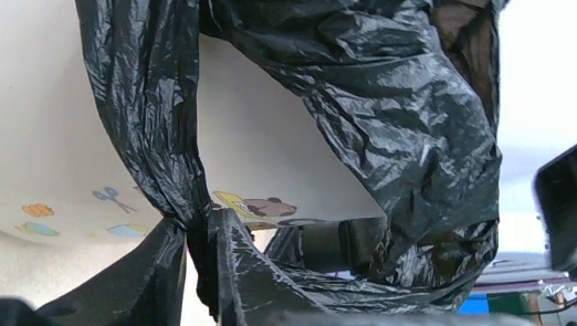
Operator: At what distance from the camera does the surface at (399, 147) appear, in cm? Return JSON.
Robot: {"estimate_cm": 15}
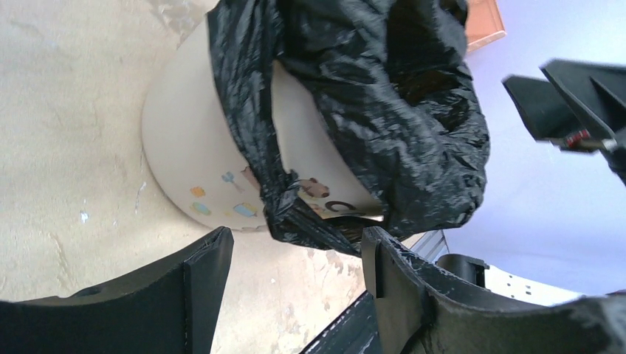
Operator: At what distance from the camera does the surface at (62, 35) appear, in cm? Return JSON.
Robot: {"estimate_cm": 27}
